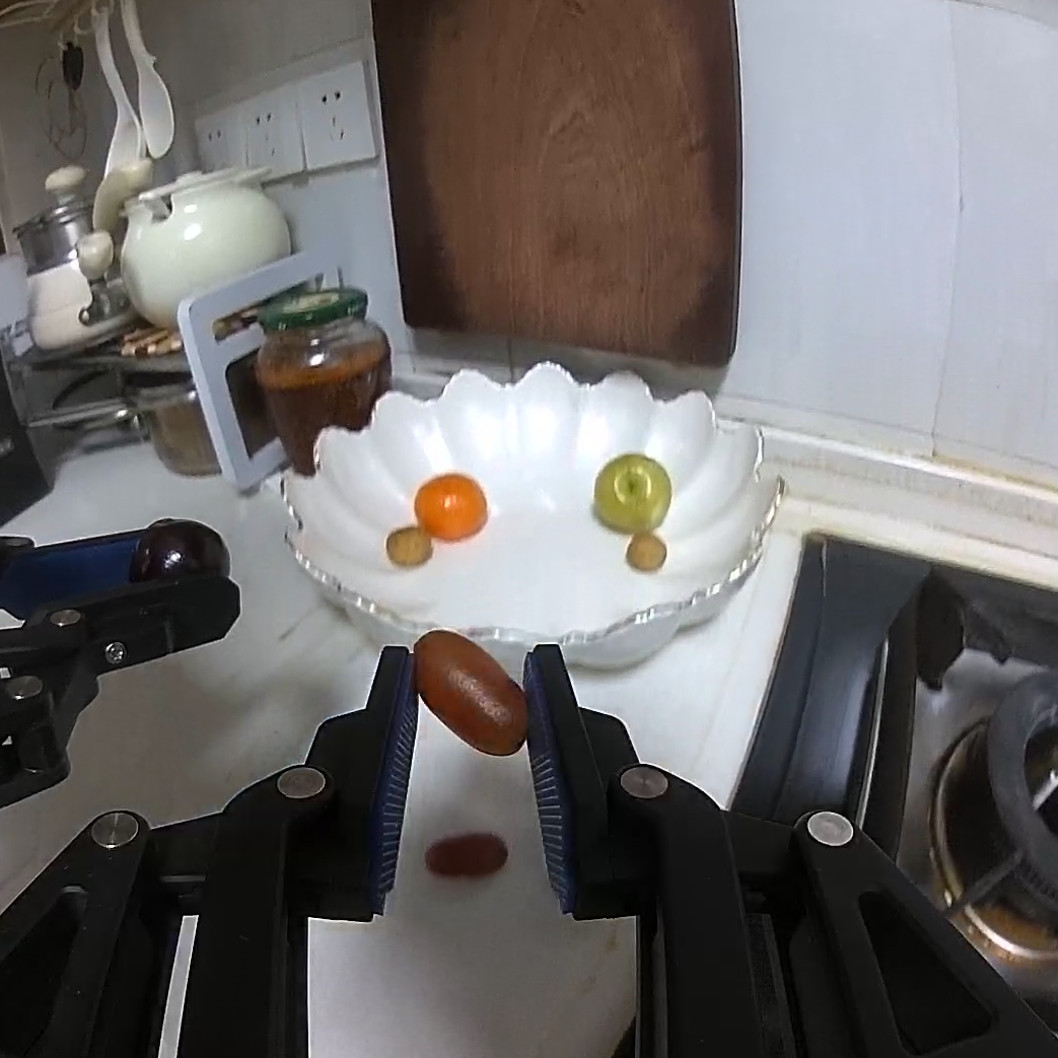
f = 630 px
<question>For grasp planning, which is the physically smaller object: the green fruit at pixel 632,486 or the reddish-brown oval fruit at pixel 469,692?</question>
<answer>the reddish-brown oval fruit</answer>
<question>Does the orange at pixel 451,508 span more than 1.9cm in width? (yes/no)</question>
<answer>yes</answer>
<question>To place the orange at pixel 451,508 at the green fruit at pixel 632,486, which direction across the image would it travel, left or right?</question>
<answer>right</answer>
<question>Moving the reddish-brown oval fruit at pixel 469,692 toward the green fruit at pixel 632,486: is that a move to the left or to the right in this view?</question>
<answer>right</answer>
<question>Suppose the green fruit at pixel 632,486 doesn't move. Would the reddish-brown oval fruit at pixel 469,692 have to travel farther from the camera or closer to the camera to reach it?</question>
<answer>farther</answer>
<question>If the orange at pixel 451,508 were slid to the reddish-brown oval fruit at pixel 469,692, which way would it move in the image, down or up?</question>
<answer>down</answer>
<question>does moving the reddish-brown oval fruit at pixel 469,692 to the orange at pixel 451,508 mean bringing it closer to the camera or farther from the camera?</question>
<answer>farther</answer>
<question>Compared to the green fruit at pixel 632,486, is the reddish-brown oval fruit at pixel 469,692 down or up on screen?</question>
<answer>down</answer>
